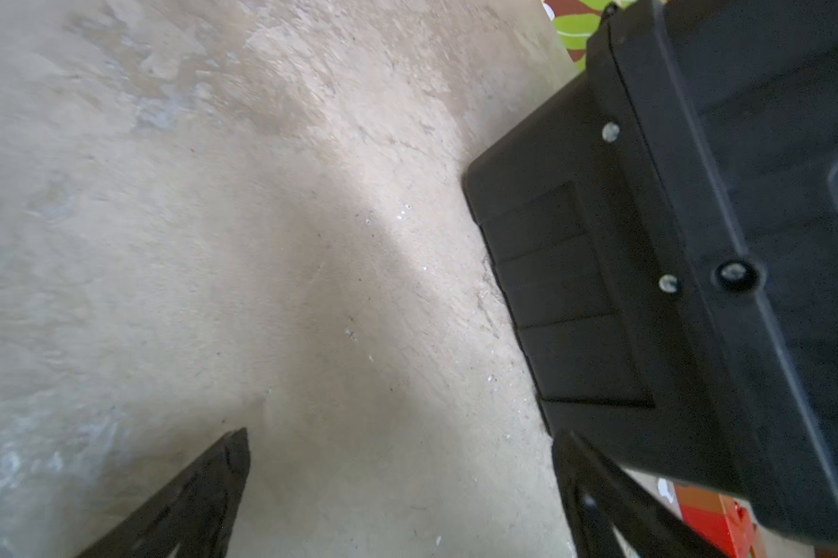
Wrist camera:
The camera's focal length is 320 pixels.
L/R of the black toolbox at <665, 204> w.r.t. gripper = Right.
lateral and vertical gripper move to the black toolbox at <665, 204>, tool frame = Right: 3.9 in / up: 2.1 in.
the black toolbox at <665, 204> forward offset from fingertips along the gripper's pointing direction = 2.2 in.
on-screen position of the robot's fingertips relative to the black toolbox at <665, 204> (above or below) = Below.
